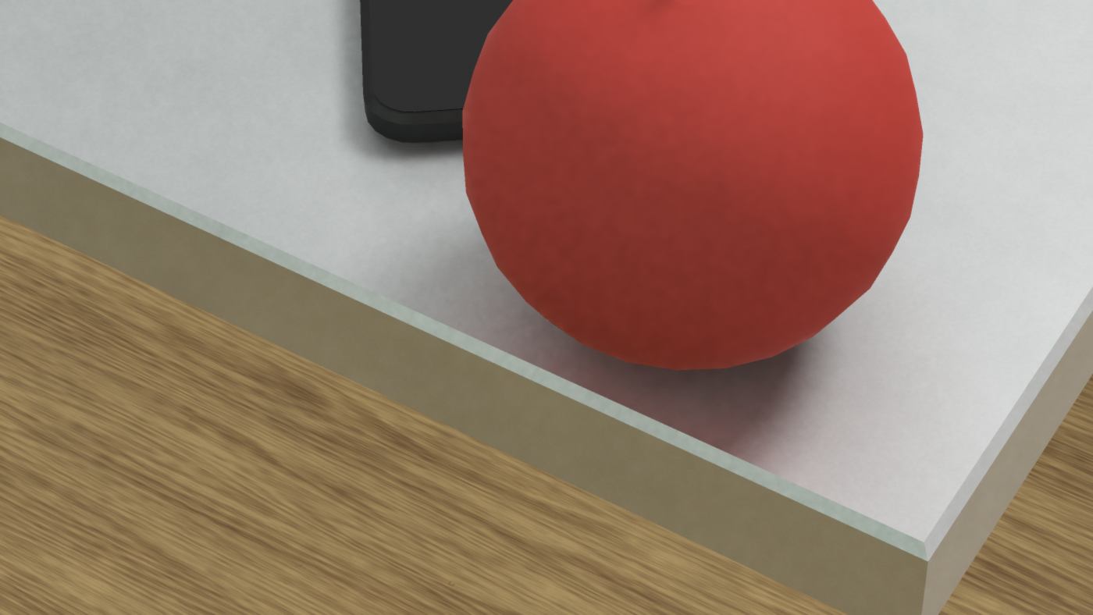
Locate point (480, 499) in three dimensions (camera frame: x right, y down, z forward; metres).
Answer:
(-0.041, 0.121, 1.653)

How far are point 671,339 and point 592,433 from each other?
0.044m

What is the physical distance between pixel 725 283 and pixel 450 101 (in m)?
0.105

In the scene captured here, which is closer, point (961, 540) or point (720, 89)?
point (720, 89)

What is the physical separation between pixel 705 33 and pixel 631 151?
0.024 metres

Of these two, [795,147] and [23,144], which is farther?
[23,144]

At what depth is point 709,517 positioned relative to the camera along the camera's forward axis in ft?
1.612

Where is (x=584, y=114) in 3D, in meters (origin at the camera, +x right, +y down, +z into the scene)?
(0.006, -0.032, 0.442)

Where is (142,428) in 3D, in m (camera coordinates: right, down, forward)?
(-0.261, 0.078, 1.701)

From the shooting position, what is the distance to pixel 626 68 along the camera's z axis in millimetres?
441

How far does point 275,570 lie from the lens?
1621mm

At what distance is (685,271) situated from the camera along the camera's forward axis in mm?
444

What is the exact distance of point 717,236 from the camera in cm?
44.0

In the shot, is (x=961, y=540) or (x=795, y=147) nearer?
(x=795, y=147)

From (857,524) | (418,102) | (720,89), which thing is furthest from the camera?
(418,102)

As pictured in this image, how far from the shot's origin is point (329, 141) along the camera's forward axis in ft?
1.758

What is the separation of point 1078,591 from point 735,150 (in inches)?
47.46

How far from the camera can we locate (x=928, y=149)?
52.9 cm

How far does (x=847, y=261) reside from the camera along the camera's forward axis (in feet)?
1.488

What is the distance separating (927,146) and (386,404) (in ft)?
3.924

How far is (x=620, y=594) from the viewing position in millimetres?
1600

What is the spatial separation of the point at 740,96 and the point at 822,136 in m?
0.016

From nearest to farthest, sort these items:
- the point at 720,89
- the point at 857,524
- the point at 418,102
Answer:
the point at 720,89 < the point at 857,524 < the point at 418,102
